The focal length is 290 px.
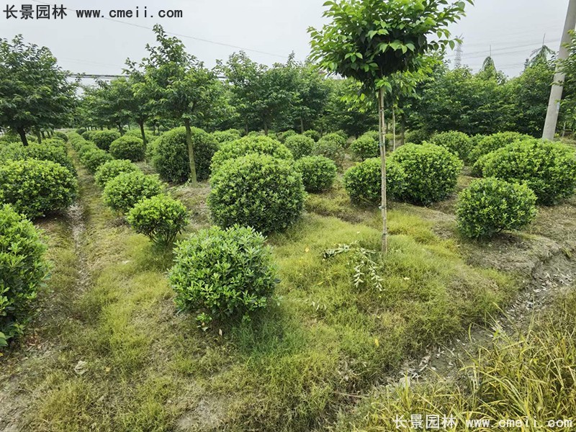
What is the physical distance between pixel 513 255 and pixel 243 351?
3.48 meters

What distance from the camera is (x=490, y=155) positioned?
566 centimetres

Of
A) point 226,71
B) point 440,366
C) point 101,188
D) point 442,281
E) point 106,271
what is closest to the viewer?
point 440,366

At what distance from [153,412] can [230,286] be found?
96 cm

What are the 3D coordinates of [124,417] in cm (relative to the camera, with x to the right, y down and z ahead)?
(-105, 130, 184)

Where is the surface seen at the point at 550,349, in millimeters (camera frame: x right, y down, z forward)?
(1890, 962, 2057)

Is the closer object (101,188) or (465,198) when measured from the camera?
(465,198)

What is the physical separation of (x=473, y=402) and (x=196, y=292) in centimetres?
204

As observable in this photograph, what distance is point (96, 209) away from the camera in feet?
20.0

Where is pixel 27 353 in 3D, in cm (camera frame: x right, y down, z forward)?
(-215, 114, 235)

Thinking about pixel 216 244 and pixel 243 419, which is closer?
pixel 243 419

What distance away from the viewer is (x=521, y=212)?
3.58 meters

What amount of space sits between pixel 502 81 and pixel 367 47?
1720 cm

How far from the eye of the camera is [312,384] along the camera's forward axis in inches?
80.0

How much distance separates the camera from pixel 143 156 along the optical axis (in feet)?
37.2

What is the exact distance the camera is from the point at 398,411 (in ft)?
5.70

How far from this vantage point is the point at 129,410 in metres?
1.90

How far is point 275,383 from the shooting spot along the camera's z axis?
2010mm

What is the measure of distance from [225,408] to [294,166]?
12.2 ft

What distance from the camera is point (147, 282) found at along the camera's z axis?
3240mm

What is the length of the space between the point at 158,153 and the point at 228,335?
6642 mm

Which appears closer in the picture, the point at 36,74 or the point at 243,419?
the point at 243,419

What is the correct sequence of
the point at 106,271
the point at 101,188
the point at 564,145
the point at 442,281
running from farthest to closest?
1. the point at 101,188
2. the point at 564,145
3. the point at 106,271
4. the point at 442,281
